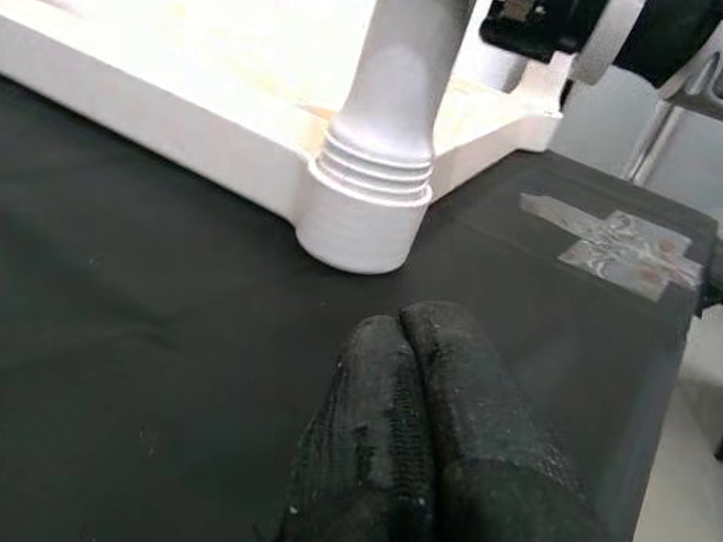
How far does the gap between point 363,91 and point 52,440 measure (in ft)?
0.533

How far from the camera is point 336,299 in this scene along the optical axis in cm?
23.9

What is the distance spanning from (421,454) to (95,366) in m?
0.147

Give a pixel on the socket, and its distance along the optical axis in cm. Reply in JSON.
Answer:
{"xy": [365, 205], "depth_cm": 24.0}

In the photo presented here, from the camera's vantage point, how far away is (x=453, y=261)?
30.2 centimetres

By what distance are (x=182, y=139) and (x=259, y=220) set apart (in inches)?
2.30

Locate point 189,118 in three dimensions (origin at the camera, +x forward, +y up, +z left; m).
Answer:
(0.274, 0.074, 0.083)

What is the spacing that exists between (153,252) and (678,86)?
205 mm

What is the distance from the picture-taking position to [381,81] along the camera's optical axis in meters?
0.221

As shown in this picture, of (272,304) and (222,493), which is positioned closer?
(222,493)

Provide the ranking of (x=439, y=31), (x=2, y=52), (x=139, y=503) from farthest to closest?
(x=2, y=52)
(x=439, y=31)
(x=139, y=503)

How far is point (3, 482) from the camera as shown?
0.462 ft

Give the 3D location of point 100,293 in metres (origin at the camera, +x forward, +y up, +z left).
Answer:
(0.205, -0.008, 0.094)

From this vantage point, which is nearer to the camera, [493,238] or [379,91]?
[379,91]

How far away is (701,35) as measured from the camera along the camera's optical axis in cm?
17.7

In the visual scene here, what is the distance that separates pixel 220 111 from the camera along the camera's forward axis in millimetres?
266

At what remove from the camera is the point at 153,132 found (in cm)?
28.8

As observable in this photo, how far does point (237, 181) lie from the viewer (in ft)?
0.914
